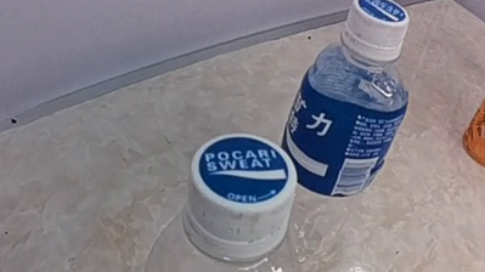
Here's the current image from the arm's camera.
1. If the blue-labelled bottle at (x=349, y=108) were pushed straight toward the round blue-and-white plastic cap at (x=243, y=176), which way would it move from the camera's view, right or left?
Left.
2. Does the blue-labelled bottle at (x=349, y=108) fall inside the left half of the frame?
No.
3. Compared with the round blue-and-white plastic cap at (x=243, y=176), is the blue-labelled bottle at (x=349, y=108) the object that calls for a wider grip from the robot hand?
Yes.
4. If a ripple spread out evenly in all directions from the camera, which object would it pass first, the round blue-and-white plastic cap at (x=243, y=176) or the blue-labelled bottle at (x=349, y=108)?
The round blue-and-white plastic cap.
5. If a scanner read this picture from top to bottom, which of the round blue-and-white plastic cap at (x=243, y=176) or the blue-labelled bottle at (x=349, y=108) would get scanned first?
The blue-labelled bottle.
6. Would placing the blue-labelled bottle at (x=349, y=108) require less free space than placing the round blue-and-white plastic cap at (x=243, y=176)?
No.
